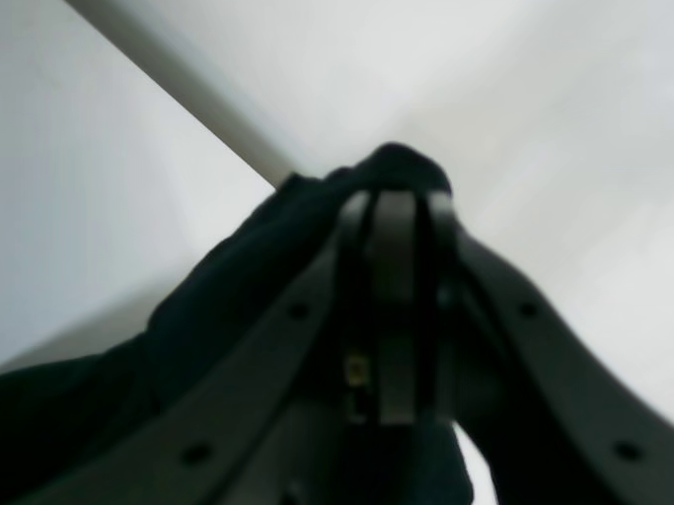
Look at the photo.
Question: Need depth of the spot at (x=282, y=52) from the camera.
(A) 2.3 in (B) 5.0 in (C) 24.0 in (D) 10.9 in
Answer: C

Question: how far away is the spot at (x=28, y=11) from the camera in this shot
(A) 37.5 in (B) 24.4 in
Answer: B

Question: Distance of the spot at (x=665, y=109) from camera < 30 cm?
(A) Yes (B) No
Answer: B

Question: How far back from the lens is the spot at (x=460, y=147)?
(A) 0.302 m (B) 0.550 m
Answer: B

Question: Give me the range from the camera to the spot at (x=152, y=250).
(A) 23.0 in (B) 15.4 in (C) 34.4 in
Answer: A

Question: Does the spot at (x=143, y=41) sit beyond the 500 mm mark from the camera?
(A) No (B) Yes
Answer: B

